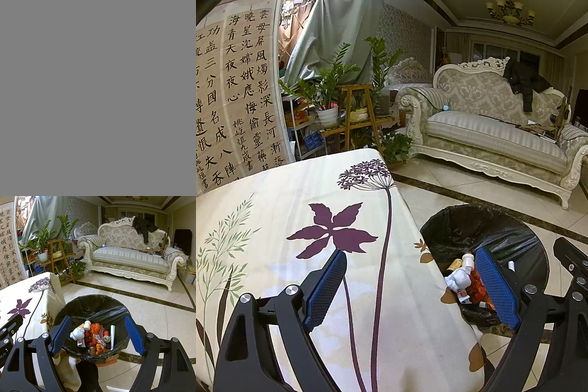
The estimated depth of the table @ (x=267, y=211) from the camera is 297 mm.
In this image, the depth of the point at (x=540, y=130) is roughly 1117 mm.
In the depth comparison of the point at (x=332, y=125) and the point at (x=423, y=341), the closer one is the point at (x=423, y=341).
In the real scene, the point at (x=516, y=131) and the table @ (x=267, y=211) are separated by 1608 mm, point to point.
